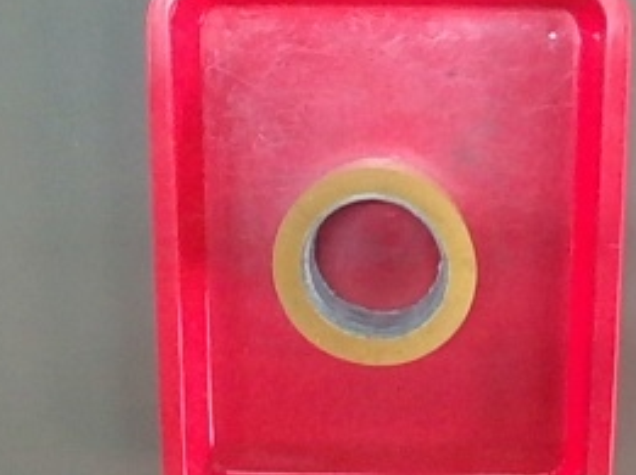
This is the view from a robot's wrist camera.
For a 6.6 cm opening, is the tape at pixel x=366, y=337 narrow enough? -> No
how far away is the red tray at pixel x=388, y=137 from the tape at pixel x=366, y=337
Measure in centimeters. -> 11.6 cm
